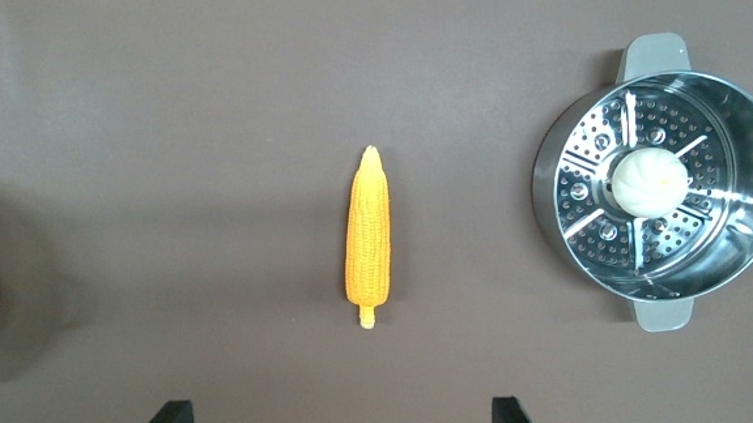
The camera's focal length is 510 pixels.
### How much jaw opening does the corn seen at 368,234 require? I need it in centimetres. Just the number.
4.6

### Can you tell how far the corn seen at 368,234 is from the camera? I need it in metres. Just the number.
0.545

